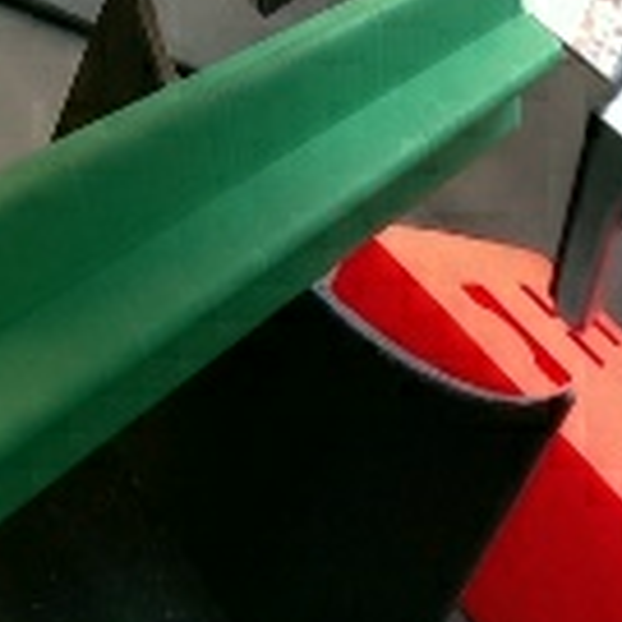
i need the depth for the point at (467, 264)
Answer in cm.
26.7 centimeters
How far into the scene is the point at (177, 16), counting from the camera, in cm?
42.0 centimeters
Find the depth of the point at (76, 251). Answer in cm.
10.1 centimeters
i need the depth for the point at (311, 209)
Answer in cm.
11.6 centimeters
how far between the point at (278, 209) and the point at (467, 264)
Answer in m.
0.166 meters
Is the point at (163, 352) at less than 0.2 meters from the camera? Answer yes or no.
yes
